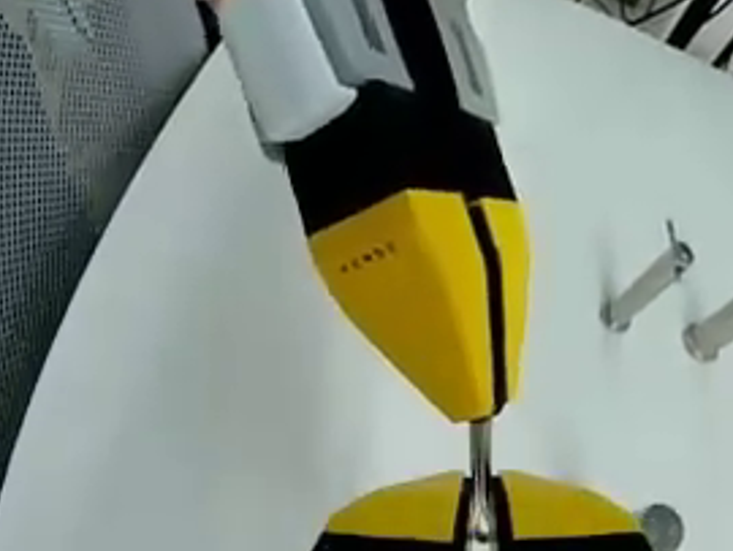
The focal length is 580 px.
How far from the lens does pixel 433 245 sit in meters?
0.098

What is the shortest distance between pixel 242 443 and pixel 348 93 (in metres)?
0.157

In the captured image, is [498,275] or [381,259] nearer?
[381,259]

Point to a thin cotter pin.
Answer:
[479,460]

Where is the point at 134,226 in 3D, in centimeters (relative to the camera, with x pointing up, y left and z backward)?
(2.0, 10.8, -25.1)

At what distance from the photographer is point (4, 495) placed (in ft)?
0.579

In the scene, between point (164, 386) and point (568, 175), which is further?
point (568, 175)

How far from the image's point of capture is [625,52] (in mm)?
445

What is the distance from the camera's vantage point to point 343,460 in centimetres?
21.7

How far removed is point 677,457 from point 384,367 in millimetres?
152

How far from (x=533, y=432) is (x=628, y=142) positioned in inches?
9.35

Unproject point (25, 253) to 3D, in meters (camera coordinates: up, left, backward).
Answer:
(0.006, 0.156, -0.229)

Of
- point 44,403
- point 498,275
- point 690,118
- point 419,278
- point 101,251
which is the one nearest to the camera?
point 419,278

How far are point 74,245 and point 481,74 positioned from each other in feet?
0.700

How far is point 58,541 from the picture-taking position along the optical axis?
0.174 m

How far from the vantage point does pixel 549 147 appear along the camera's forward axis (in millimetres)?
344

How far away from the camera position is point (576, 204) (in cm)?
32.3

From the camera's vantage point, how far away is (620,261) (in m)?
0.306
